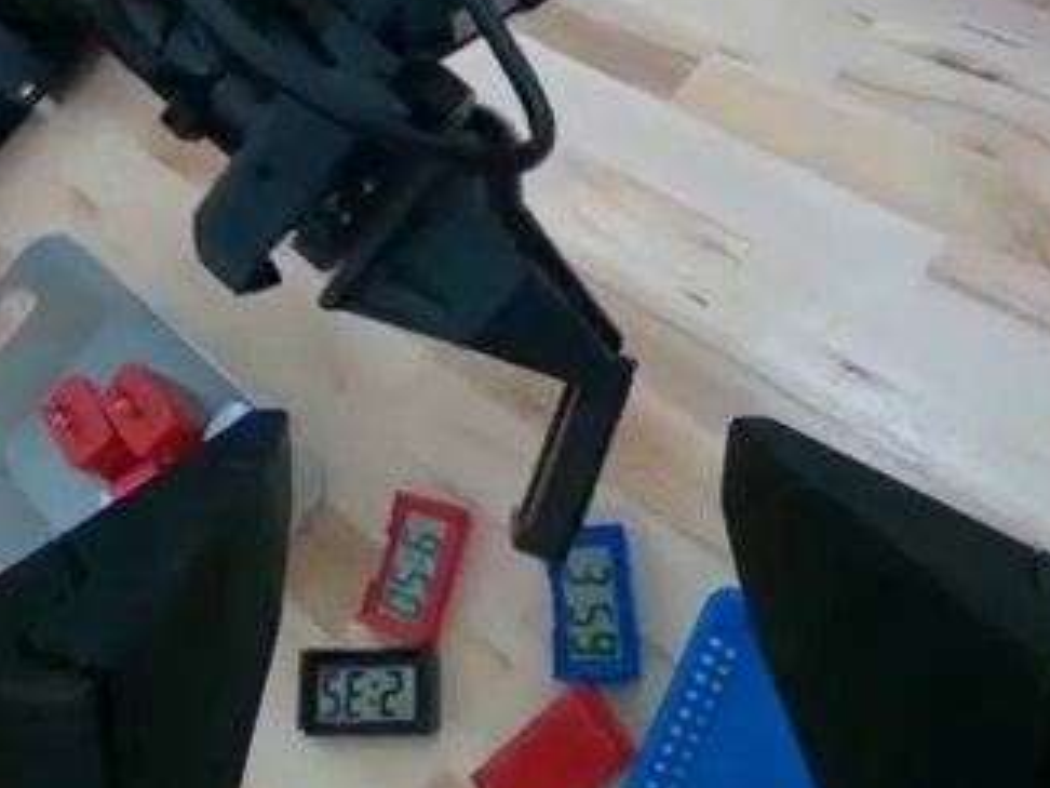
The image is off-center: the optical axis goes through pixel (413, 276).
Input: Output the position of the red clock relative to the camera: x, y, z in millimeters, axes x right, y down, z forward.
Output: (-1, 131, 483)
